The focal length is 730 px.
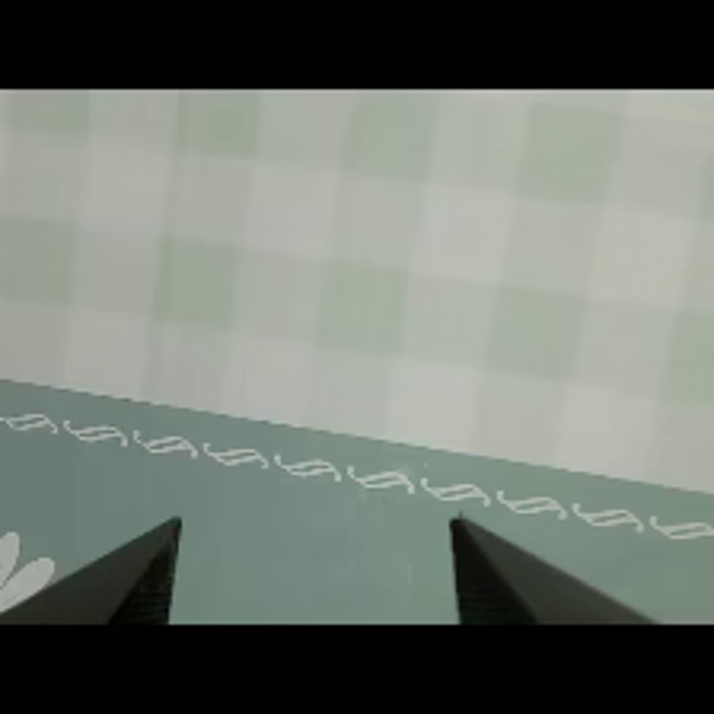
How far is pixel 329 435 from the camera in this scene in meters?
0.35

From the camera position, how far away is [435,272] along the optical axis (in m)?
0.33

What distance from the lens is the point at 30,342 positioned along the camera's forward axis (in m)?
0.36

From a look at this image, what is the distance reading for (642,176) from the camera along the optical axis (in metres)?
0.32

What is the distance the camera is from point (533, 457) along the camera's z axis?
337mm

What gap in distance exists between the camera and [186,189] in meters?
0.34

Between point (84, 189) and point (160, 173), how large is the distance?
3.8 centimetres

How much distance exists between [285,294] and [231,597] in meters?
0.15

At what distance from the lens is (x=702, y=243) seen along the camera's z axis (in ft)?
1.05

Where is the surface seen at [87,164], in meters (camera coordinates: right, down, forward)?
(-0.104, -0.110, 0.344)

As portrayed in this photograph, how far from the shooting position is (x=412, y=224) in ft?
1.09

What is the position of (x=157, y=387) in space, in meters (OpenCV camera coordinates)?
(-0.073, -0.005, 0.352)

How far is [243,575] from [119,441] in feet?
0.29

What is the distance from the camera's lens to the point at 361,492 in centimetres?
34.7

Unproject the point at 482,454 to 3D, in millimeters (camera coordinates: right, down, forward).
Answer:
(80, 26, 339)

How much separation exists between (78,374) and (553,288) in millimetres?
226

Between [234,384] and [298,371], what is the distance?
3.1 cm

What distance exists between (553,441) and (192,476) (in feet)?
0.56
